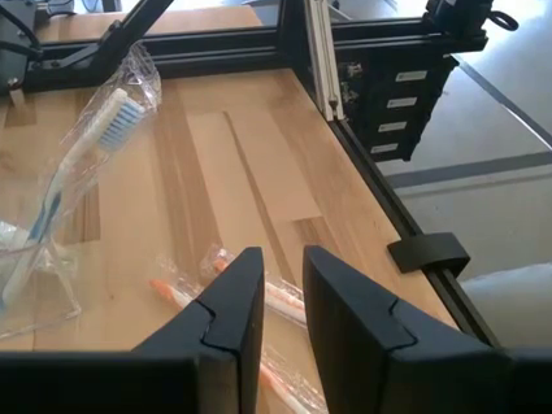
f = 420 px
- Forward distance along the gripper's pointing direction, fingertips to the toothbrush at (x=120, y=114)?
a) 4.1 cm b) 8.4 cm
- b)
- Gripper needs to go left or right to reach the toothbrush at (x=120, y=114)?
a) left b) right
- a)
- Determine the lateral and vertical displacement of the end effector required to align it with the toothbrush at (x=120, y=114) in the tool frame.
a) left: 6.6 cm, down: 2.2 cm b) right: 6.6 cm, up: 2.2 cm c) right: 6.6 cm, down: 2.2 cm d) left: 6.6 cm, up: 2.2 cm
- d)
